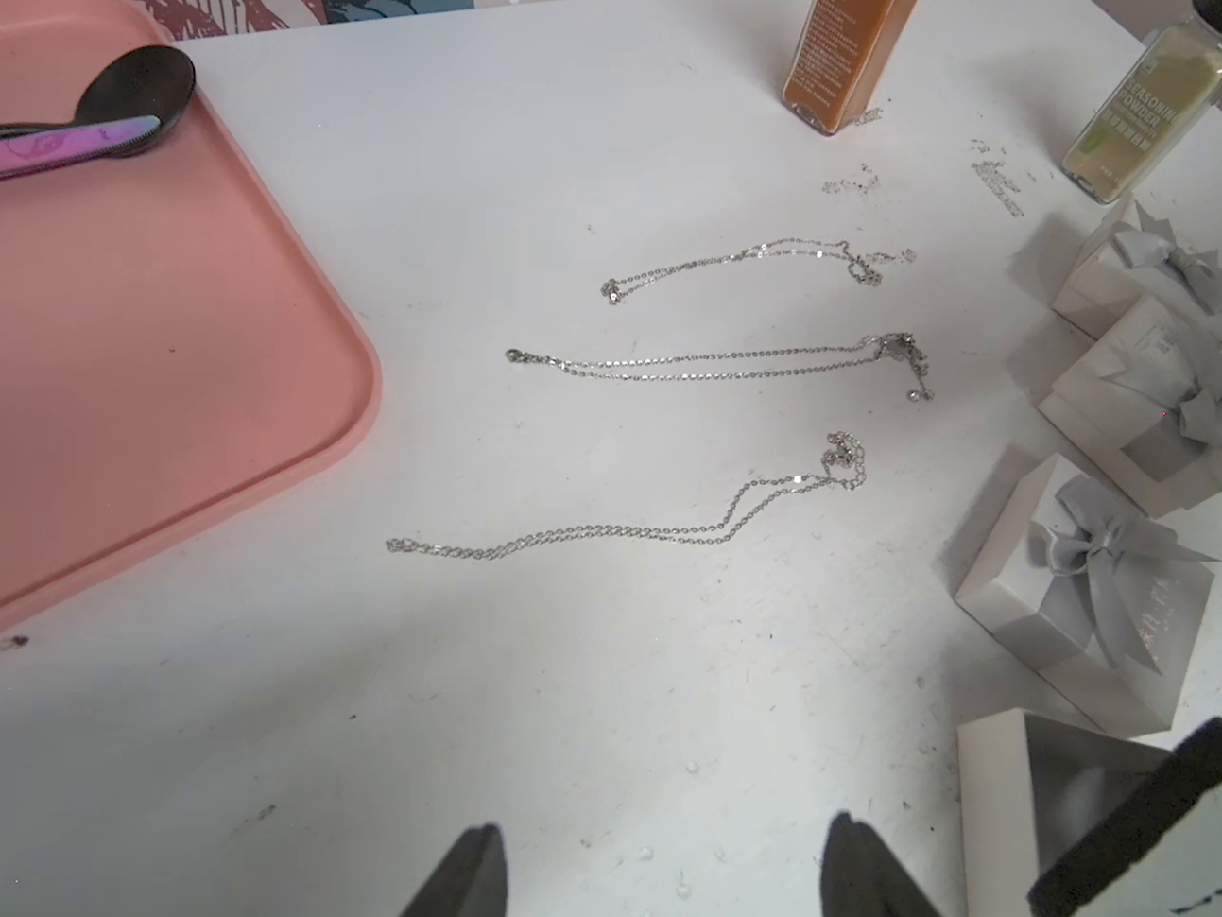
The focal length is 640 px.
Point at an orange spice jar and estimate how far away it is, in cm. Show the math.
Position in the image: (852, 27)
Opposite edges: (813, 5), (894, 41)
Size in the image = sqrt((894 - 813)^2 + (41 - 5)^2) = 89 px
Actual size ≈ 4.6 cm
Depth = focal length * actual size / size in the image = 640 * 4.6 / 89 = 33.1 cm
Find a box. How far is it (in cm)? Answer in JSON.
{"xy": [1117, 398], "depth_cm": 27.9}
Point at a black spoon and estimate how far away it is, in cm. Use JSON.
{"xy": [147, 83], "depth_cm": 26.3}
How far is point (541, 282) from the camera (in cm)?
28.3
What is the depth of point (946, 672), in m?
0.239
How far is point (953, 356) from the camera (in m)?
0.316
